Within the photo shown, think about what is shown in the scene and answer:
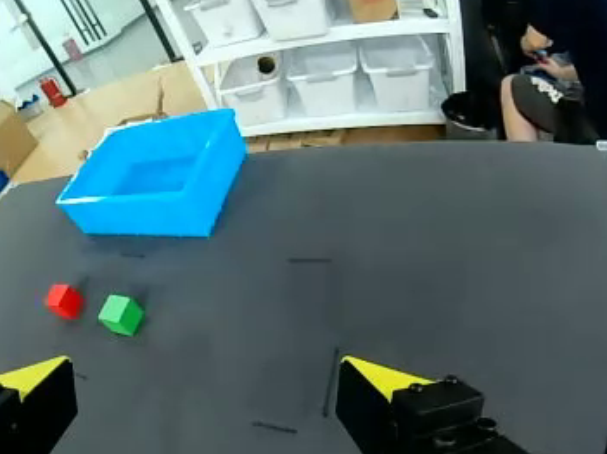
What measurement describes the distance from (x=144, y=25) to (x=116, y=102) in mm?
979

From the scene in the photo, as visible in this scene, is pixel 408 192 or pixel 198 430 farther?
pixel 408 192

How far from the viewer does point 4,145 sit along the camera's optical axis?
2.318 metres

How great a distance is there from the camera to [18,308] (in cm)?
38.8

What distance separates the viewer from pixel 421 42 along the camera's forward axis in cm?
138.1

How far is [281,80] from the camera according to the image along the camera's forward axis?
148.9cm

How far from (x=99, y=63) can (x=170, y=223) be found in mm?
3805

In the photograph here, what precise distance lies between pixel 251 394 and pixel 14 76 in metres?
4.860

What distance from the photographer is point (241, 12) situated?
1.275m

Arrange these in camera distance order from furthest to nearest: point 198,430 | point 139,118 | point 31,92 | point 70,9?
point 31,92 → point 70,9 → point 139,118 → point 198,430

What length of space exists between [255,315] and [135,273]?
0.166m

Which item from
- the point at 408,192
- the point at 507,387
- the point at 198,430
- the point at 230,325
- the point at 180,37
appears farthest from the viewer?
the point at 180,37

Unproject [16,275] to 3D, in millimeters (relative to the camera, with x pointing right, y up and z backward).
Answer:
(-440, -76, -438)

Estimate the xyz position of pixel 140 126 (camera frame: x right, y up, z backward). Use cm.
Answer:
(-23.7, 15.3, -49.3)

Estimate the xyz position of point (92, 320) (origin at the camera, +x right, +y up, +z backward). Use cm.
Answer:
(-23.3, -10.7, -35.3)

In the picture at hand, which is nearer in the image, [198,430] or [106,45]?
[198,430]

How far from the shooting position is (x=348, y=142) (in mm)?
1614

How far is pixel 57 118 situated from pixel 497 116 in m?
3.658

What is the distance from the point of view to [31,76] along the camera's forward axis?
125.30 inches

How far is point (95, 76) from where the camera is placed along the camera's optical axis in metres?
3.268

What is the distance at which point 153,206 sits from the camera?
376 mm

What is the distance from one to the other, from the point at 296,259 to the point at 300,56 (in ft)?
4.540

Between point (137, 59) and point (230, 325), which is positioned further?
point (137, 59)
